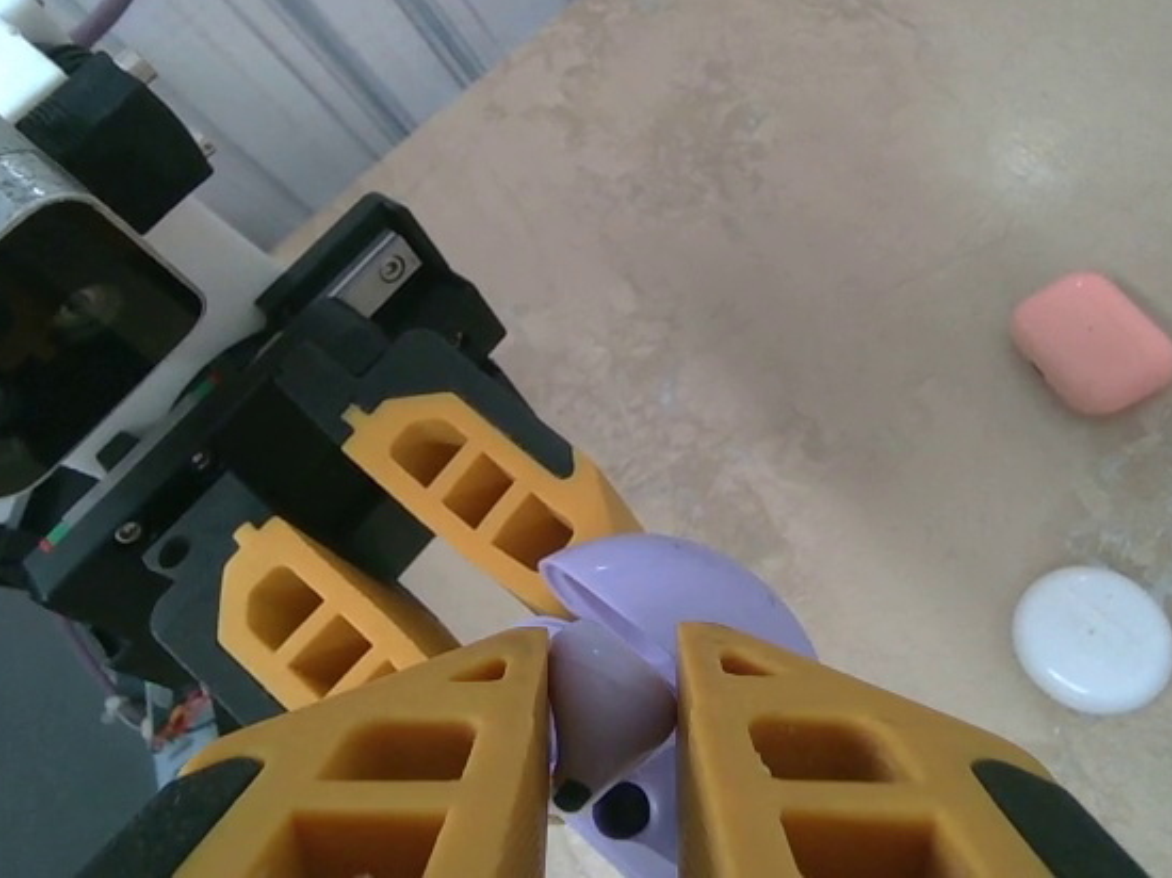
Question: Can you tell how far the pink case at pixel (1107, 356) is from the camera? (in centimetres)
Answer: 32.9

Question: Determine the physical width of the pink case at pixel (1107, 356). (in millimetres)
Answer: 57

